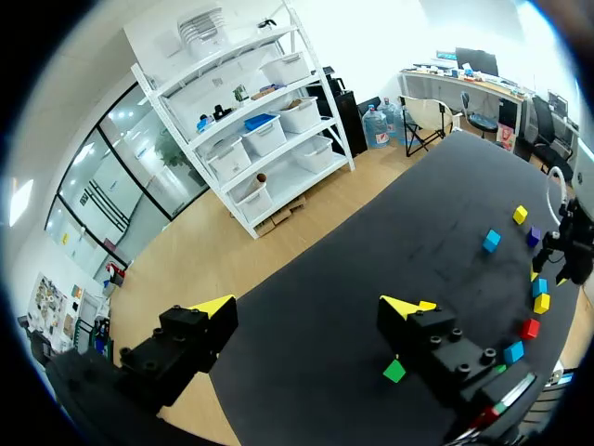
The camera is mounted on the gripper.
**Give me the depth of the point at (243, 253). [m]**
roughly 1.59 m

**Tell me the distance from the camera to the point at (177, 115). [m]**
roughly 1.14 m

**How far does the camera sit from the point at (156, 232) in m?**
roughly 2.56 m

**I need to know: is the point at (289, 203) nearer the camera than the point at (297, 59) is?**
no

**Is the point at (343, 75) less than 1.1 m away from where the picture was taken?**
no

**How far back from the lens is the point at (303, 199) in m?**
roughly 1.68 m

